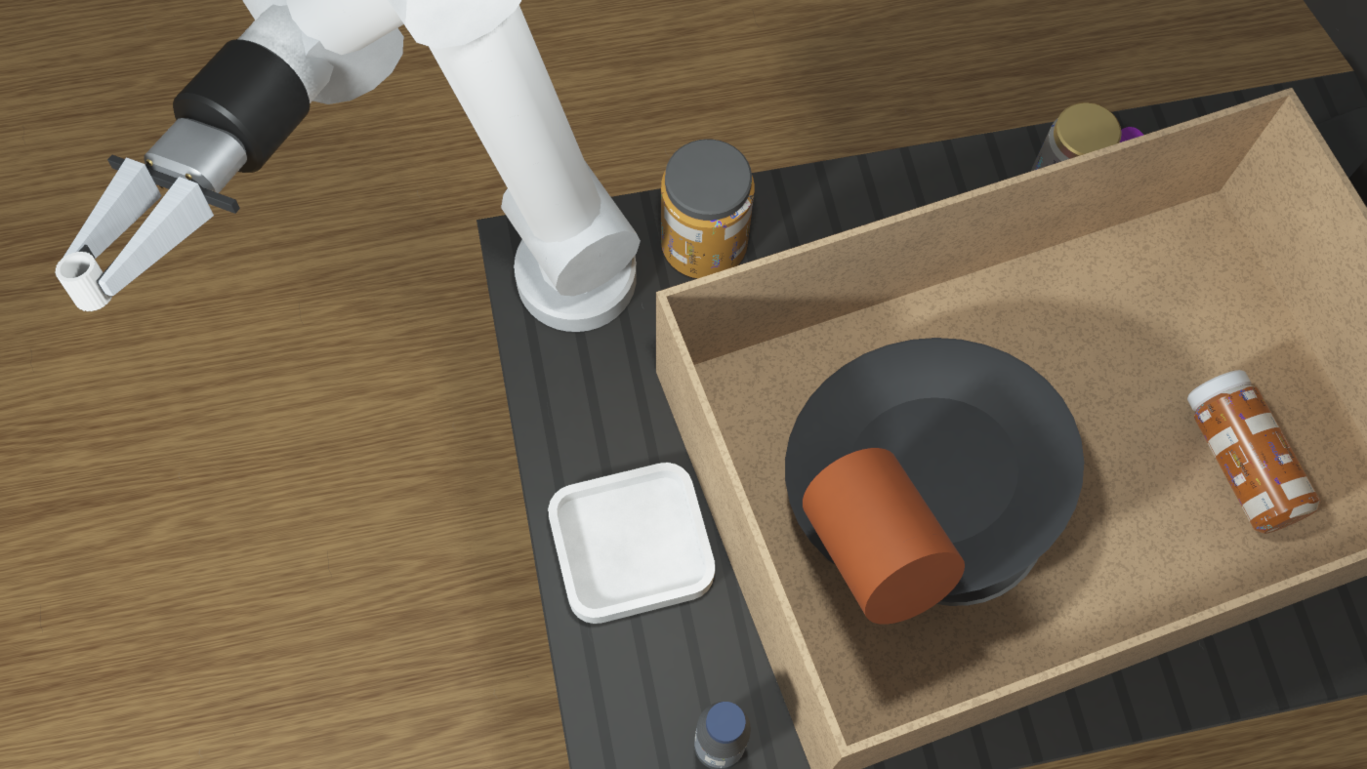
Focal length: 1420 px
Give the depth of the mug at (882,536) relative to the camera. Answer in centimeters. A rough figure will do. Tell me briefly.
About 106 cm from the camera.
Given the bottle at (722,735) and the tray at (631,543), return the one farther from the camera. Tell me briefly.
That's the tray.
How far does the jar at (706,208) lie from the point of view of this shot? Answer in centimeters. A rough figure will do. Tell me briefly.
Maybe 125 cm.
What distance is the surface at (20,442) from the camera at? Answer in centimeters. A rough figure will do. Tell me briefly.
Roughly 193 cm.
Which one is closer to the lens, the surface at (1330,266) or the surface at (488,311), in this image? Tell me briefly.
Looks like the surface at (1330,266).
